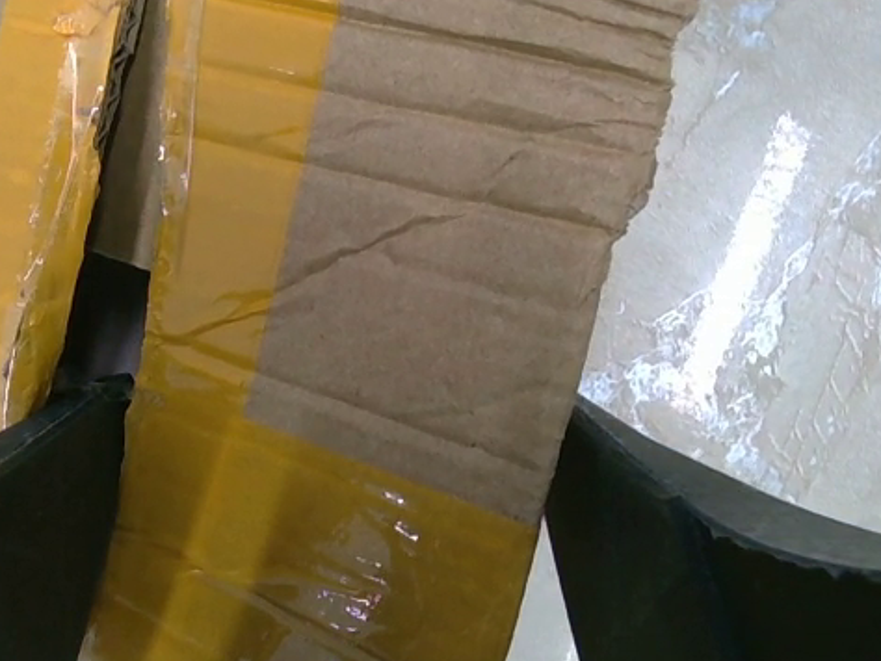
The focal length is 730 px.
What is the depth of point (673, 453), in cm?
9.9
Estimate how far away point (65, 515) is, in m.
0.11
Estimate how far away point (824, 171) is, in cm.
26.6
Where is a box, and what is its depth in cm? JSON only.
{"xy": [398, 93], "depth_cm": 11.1}
